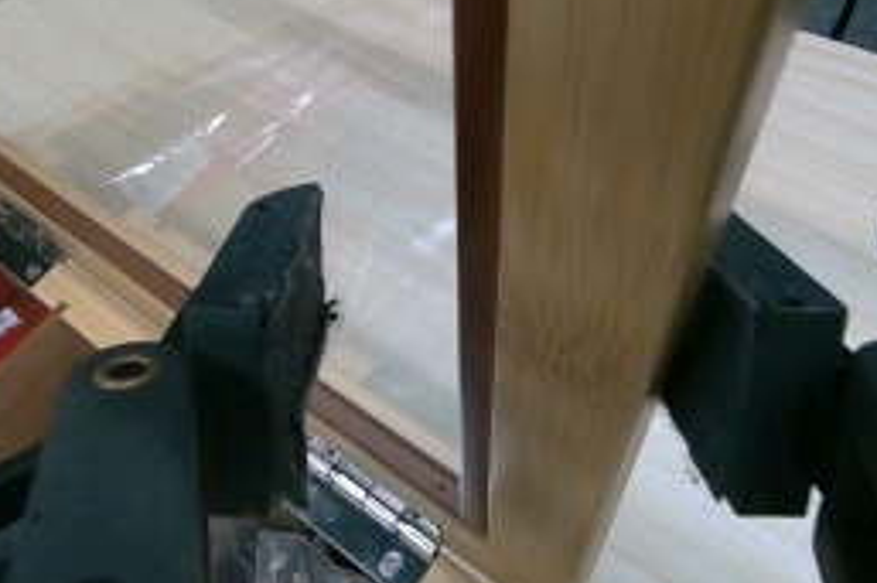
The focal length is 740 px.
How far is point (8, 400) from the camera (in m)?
0.200
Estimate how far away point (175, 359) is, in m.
0.068
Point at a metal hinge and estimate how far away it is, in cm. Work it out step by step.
Location: (366, 519)
Endpoints: (335, 547), (382, 484)
Apparent size = sqrt((382 - 335)^2 + (547 - 484)^2) = 79 px
Real size ≈ 1.6 cm
Depth = focal length * real size / apparent size = 740 * 1.6 / 79 = 15.0 cm
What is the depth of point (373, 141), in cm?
32.3
